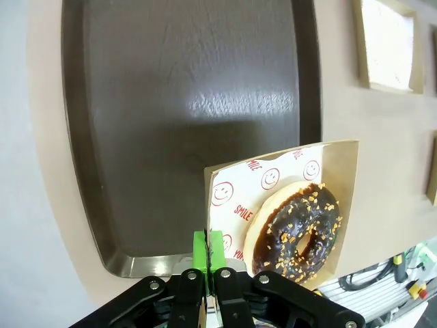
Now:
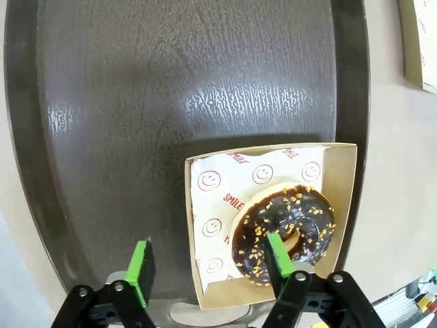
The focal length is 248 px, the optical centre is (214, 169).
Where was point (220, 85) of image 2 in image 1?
[214, 91]
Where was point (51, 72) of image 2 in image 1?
[96, 81]
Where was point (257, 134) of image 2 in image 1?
[241, 124]
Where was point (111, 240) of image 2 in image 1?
[137, 204]
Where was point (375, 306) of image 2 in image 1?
[364, 290]
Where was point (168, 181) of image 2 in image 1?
[181, 158]
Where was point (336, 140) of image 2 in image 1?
[300, 128]
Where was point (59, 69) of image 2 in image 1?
[103, 79]
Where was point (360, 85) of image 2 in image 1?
[315, 87]
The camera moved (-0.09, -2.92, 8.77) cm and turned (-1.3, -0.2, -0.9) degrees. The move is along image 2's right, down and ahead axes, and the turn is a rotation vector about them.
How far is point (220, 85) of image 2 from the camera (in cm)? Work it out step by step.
In image 1: (214, 91)
Lens distortion: small
With the camera's turn undone = (214, 91) rotated by (1.3, 0.2, 0.9) degrees = (216, 85)
Disparity in x = 216 − 220 = -4 px, too small to triangulate
Depth ≈ 17.9 cm
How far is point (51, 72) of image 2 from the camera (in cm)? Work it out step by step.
In image 1: (96, 81)
Lens distortion: too large to triangulate
Depth ≈ 15.7 cm
